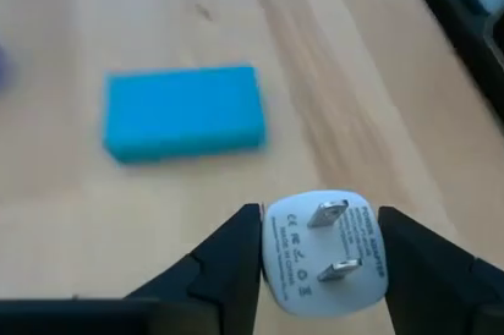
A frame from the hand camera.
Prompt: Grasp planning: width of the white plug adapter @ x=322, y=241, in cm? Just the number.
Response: 2.8

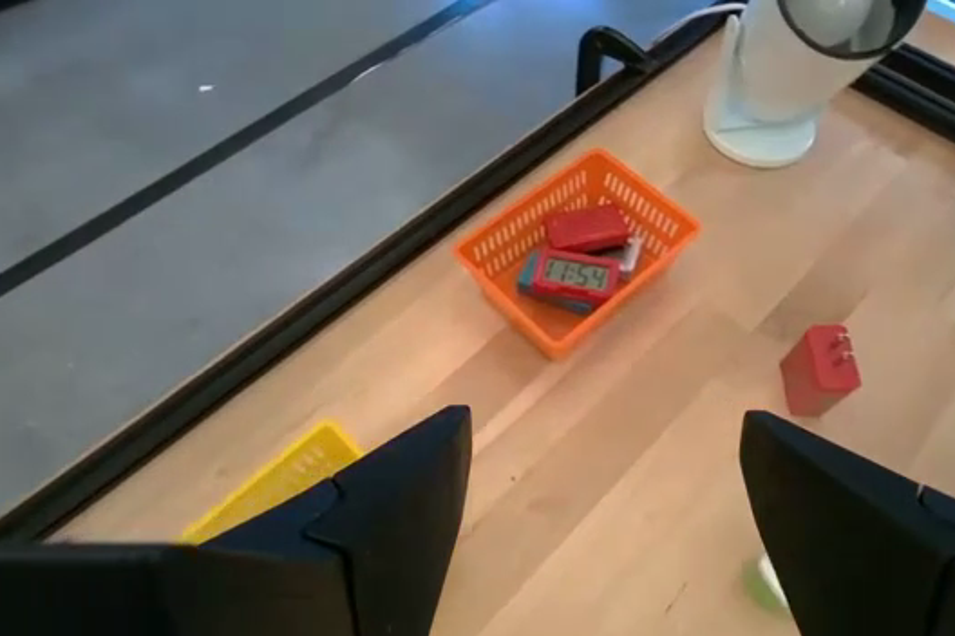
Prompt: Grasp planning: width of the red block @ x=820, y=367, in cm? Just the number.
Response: 5.2

